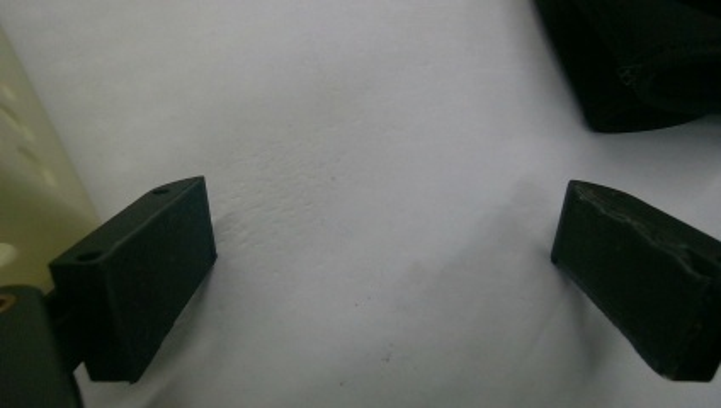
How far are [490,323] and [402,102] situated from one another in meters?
0.071

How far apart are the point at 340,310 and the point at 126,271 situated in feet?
0.162

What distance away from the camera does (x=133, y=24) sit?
0.427ft

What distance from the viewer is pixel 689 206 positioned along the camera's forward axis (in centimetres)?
10.8

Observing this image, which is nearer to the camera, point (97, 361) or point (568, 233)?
point (97, 361)

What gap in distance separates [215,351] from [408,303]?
1.92 inches

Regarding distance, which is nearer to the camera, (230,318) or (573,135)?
(230,318)

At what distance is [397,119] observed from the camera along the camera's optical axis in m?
0.117

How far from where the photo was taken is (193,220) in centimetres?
8.0

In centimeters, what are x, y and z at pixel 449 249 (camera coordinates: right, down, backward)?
(2.4, 1.2, -10.0)

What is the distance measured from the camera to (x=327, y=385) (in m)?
0.086

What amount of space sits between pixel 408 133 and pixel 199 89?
6.9 centimetres

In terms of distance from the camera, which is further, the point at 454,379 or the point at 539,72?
the point at 539,72

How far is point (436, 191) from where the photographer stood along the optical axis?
0.107m

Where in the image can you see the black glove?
(647, 58)

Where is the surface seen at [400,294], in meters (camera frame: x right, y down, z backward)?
(0.010, 0.023, -0.095)

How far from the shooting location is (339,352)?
0.089m

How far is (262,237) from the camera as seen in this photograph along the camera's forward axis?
0.329 feet
